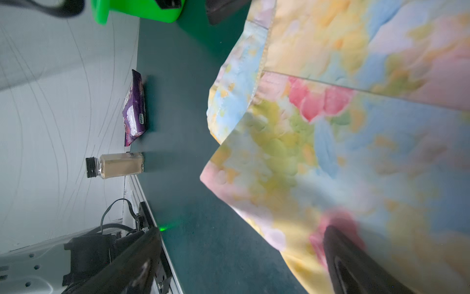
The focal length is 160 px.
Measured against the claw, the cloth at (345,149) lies right.
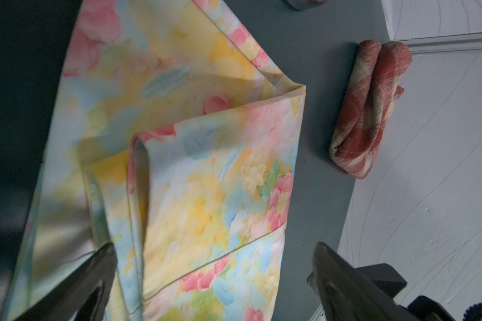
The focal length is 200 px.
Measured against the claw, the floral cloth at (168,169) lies left.
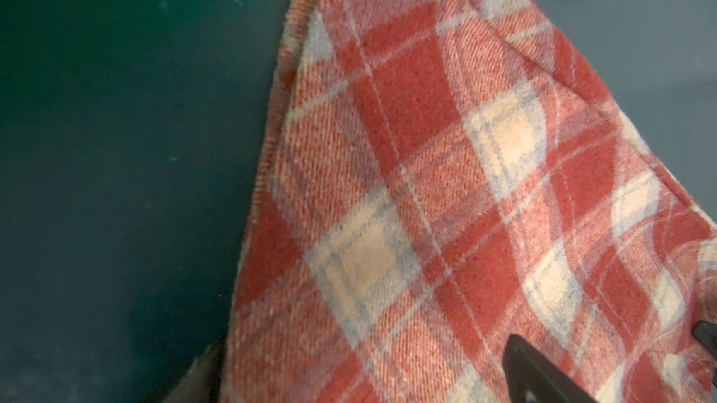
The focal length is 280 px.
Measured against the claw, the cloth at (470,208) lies right.
